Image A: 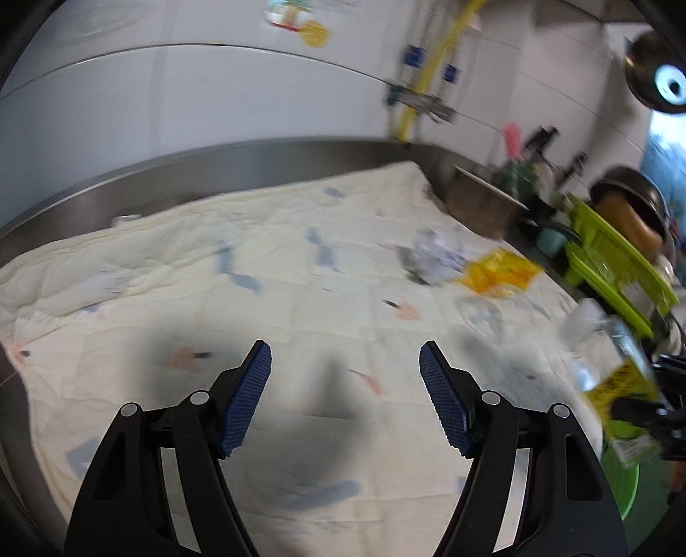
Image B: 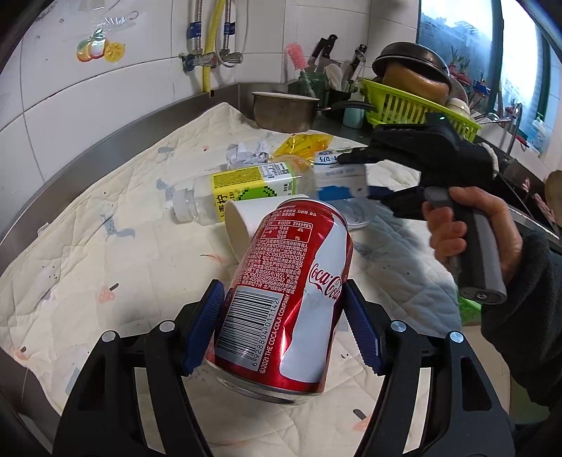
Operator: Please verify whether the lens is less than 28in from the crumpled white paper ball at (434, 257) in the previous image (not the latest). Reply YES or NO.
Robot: YES
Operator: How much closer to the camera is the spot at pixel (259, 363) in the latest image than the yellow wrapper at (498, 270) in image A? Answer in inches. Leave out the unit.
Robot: 8.8
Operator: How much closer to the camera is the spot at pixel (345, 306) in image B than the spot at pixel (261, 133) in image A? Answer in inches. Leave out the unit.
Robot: 5.8
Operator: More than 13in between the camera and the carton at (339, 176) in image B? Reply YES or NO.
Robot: NO
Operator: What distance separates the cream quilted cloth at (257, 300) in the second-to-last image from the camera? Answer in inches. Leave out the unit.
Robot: 9.0
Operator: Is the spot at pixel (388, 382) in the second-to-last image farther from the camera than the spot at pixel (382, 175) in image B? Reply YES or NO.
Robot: NO
